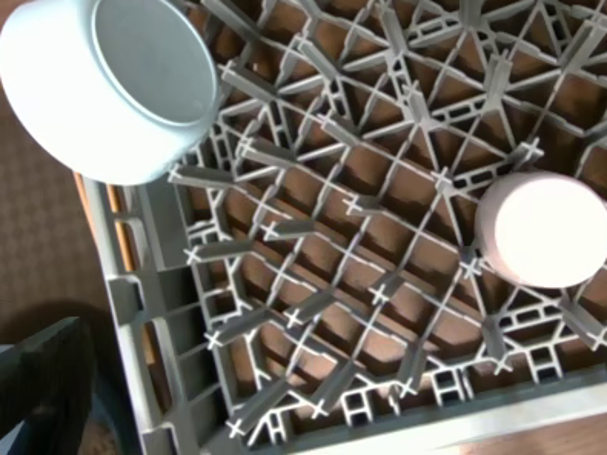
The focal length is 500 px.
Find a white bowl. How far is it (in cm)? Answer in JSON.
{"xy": [105, 62], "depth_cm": 24.0}
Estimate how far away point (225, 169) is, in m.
0.398
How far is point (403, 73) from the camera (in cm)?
36.8
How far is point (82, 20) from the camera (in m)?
0.239
